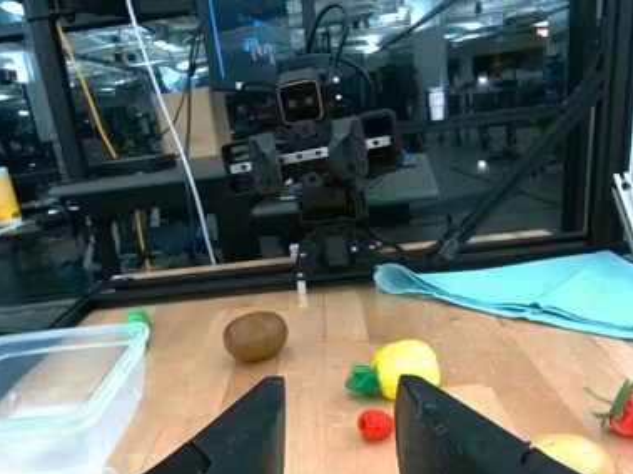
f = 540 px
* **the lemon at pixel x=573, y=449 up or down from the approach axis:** down
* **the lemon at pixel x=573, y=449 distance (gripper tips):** 260 mm
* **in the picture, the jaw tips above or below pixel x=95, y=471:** above
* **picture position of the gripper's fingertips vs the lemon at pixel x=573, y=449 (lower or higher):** higher
